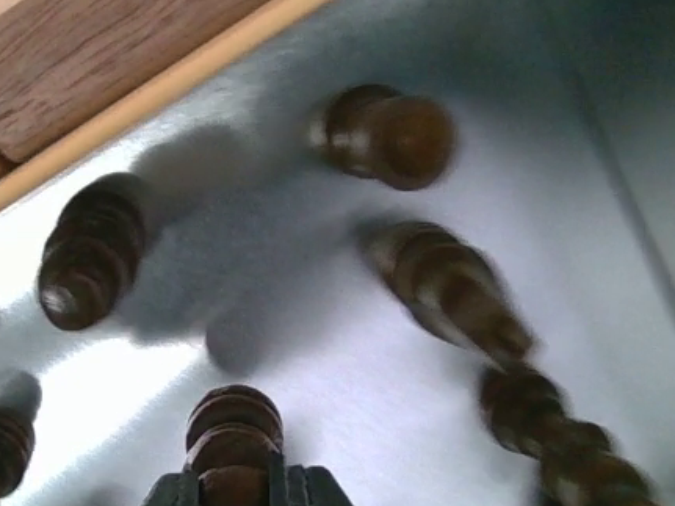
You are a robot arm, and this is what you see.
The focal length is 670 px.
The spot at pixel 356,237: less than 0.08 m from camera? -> no
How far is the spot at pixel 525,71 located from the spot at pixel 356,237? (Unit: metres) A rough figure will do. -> ~0.04 m
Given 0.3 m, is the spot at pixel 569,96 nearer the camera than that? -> yes
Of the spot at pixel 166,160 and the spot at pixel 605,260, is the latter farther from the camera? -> yes
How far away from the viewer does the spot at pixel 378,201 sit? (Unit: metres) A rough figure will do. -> ~0.13 m
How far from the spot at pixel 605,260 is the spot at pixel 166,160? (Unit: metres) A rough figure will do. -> ~0.09 m
